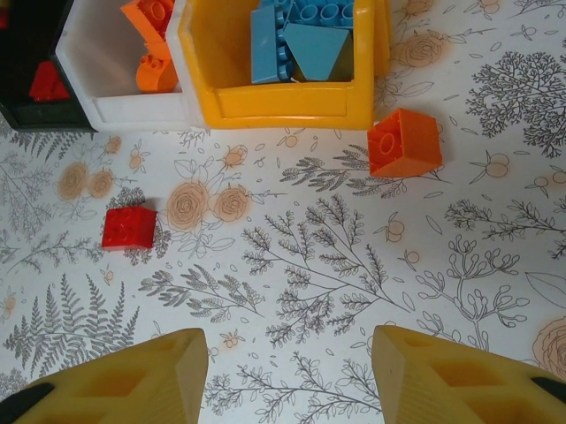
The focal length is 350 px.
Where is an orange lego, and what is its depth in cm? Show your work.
Position in the image: (403, 143)
Endpoints: (368, 145), (439, 139)
Apparent span = √((439 − 368)² + (145 − 139)²) = 71 px
Physical span ≈ 4.1 cm
Depth = focal length × physical span ÷ apparent span = 350 × 4.1 ÷ 71 = 20.2 cm
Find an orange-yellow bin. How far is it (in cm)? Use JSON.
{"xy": [215, 26], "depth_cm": 23.3}
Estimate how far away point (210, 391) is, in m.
0.229
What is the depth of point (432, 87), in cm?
22.7
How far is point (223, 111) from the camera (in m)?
0.238
